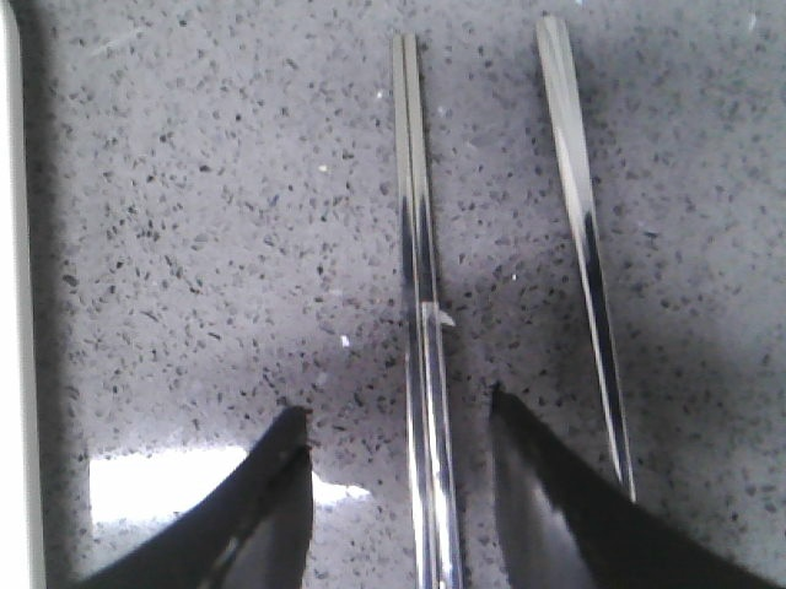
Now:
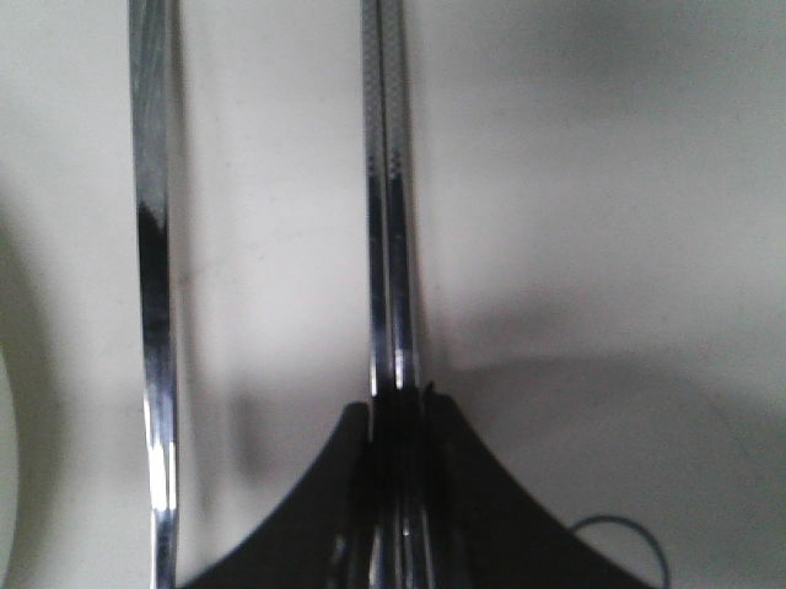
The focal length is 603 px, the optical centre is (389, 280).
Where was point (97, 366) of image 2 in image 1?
out of view
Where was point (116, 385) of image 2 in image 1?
out of view
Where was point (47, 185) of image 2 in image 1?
out of view
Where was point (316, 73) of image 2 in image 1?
out of view
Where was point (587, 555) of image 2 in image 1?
on the gripper
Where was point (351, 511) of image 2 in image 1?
on the gripper
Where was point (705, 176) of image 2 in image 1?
out of view
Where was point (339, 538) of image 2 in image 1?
on the gripper
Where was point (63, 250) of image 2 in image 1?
out of view
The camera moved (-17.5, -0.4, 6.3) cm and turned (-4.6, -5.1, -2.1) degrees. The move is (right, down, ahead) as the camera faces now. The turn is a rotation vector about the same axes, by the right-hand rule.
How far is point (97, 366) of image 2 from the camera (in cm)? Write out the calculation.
Same point in image 1: out of view, so can't triangulate
Depth by eye ≈ 13.5 cm
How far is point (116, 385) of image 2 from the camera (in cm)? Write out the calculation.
Same point in image 1: out of view, so can't triangulate
Depth by eye ≈ 13.4 cm
